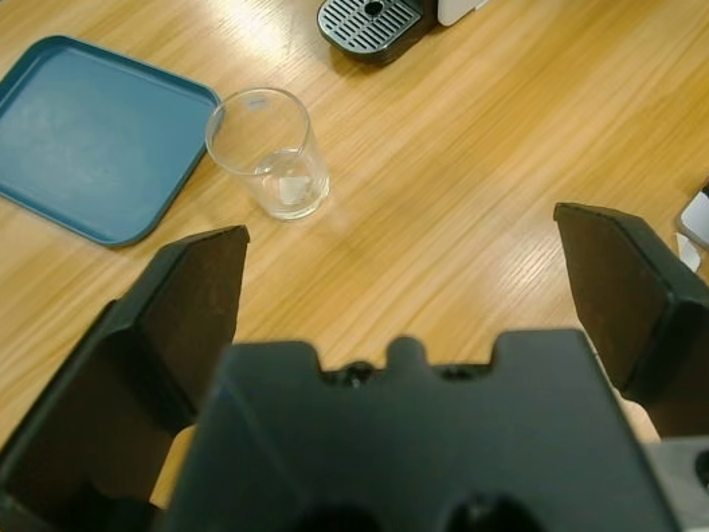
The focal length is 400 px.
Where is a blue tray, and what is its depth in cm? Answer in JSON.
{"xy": [87, 136], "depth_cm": 37.3}
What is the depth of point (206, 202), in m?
0.351
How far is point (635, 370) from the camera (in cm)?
8.4
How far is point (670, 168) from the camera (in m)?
0.345
